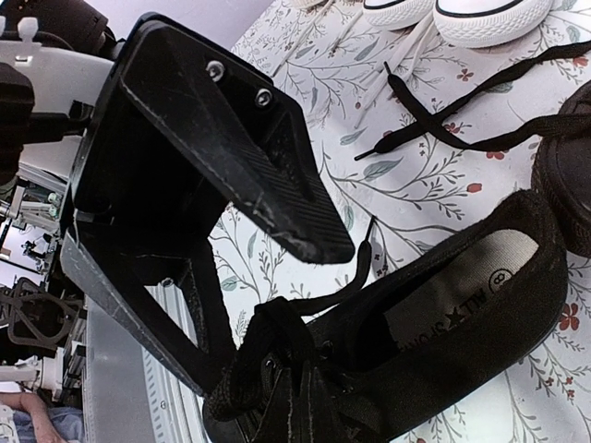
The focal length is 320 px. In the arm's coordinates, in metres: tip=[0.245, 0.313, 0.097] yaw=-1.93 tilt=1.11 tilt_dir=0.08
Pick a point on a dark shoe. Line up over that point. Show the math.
Dark shoe: at (560, 177)
Spot straight below the gripper: (301, 380)
Error right in the image ≈ 0.100 m
Error up in the image ≈ 0.059 m
Image right, in the arm's axes = (cos(yaw), sin(yaw)) = (cos(-1.93), sin(-1.93)) = (-0.352, -0.936)
Image up, in the arm's axes = (-sin(yaw), cos(yaw)) = (0.936, -0.352)
Move = error right · image right + error up · image up = 0.100 · (-0.352, -0.936) + 0.059 · (0.936, -0.352) = (0.020, -0.114) m
New position = tip + move = (0.245, 0.313) + (0.020, -0.114) = (0.265, 0.199) m
Length of the move = √(0.020² + (-0.114)²) = 0.116 m
Lined up already (within 0.02 m)? 0.116 ≥ 0.02, so no
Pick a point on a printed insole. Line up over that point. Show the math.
Printed insole: at (446, 300)
Spot straight below the gripper: (301, 380)
Error right in the image ≈ 0.032 m
Error up in the image ≈ 0.032 m
Image right, in the arm's axes = (cos(yaw), sin(yaw)) = (cos(-1.93), sin(-1.93)) = (-0.352, -0.936)
Image up, in the arm's axes = (-sin(yaw), cos(yaw)) = (0.936, -0.352)
Move = error right · image right + error up · image up = 0.032 · (-0.352, -0.936) + 0.032 · (0.936, -0.352) = (0.019, -0.041) m
New position = tip + move = (0.245, 0.313) + (0.019, -0.041) = (0.264, 0.272) m
Length of the move = √(0.019² + (-0.041)²) = 0.045 m
Lined up already (within 0.02 m)? 0.045 ≥ 0.02, so no
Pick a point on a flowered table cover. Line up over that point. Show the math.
Flowered table cover: at (428, 189)
Spot straight below the gripper: (301, 380)
Error right in the image ≈ 0.031 m
Error up in the image ≈ 0.107 m
Image right, in the arm's axes = (cos(yaw), sin(yaw)) = (cos(-1.93), sin(-1.93)) = (-0.352, -0.936)
Image up, in the arm's axes = (-sin(yaw), cos(yaw)) = (0.936, -0.352)
Move = error right · image right + error up · image up = 0.031 · (-0.352, -0.936) + 0.107 · (0.936, -0.352) = (0.089, -0.067) m
New position = tip + move = (0.245, 0.313) + (0.089, -0.067) = (0.334, 0.246) m
Length of the move = √(0.089² + (-0.067)²) = 0.111 m
Lined up already (within 0.02 m)? 0.111 ≥ 0.02, so no
